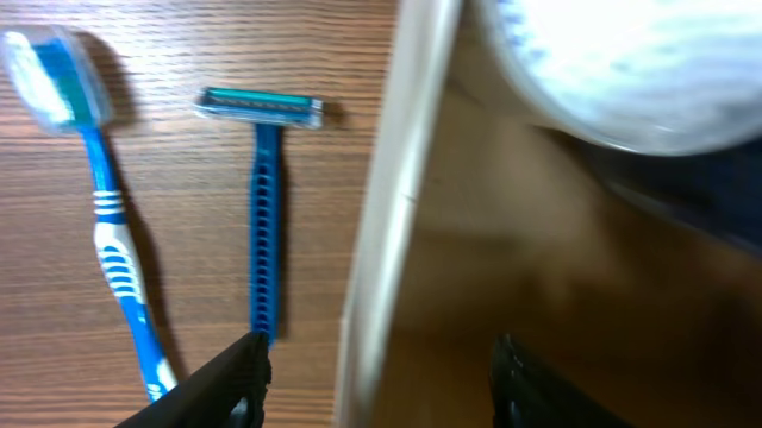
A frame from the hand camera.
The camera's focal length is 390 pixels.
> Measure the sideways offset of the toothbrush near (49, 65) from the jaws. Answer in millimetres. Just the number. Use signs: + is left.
112
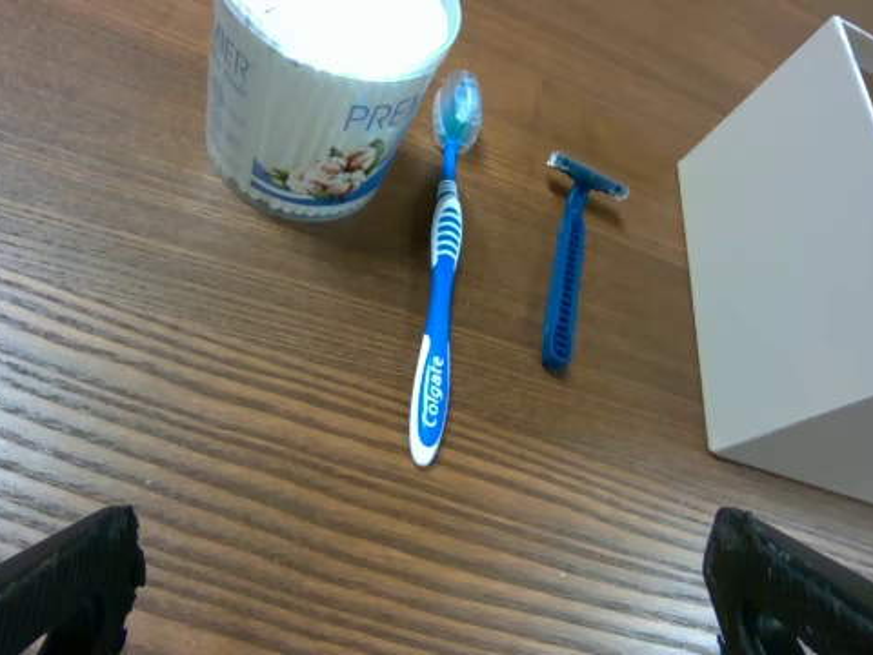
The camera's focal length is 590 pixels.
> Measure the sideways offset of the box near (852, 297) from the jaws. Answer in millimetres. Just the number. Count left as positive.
-157
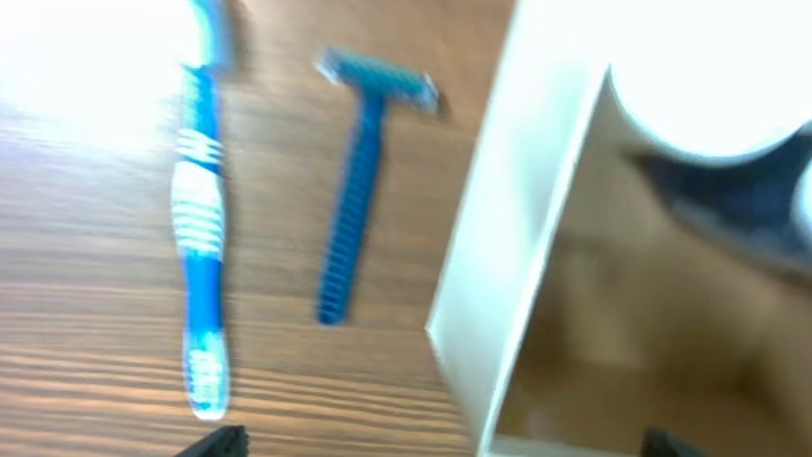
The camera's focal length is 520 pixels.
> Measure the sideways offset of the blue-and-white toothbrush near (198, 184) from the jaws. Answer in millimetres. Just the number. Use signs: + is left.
103
